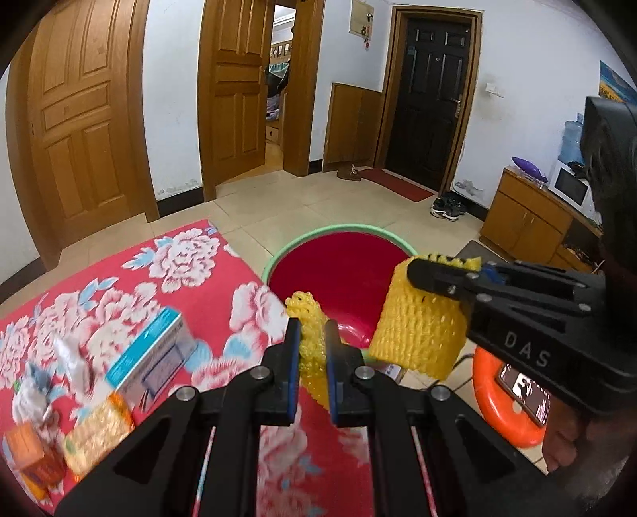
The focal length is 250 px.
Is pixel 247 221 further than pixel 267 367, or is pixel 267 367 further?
pixel 247 221

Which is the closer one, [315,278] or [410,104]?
[315,278]

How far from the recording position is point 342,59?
1556mm

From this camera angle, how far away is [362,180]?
214.8 centimetres

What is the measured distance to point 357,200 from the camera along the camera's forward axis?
5.884 ft

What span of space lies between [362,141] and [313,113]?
2.353 feet

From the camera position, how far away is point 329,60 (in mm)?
1511

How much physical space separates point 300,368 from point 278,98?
3.568m

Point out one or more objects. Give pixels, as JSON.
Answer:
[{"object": "crumpled yellow foam net sleeve", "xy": [308, 317]}]

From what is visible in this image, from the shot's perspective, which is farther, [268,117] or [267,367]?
[268,117]

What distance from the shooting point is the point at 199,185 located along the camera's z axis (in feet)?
4.904

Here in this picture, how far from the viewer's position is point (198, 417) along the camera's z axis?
5.8 centimetres

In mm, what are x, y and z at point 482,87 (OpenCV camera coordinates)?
(1410, -1495, 1289)

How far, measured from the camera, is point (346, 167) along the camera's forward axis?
2263 mm

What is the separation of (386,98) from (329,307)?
247.1 centimetres

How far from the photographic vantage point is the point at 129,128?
949 millimetres

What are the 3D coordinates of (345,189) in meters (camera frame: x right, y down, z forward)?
(0.244, -0.618, 1.955)

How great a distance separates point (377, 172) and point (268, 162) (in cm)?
115.4
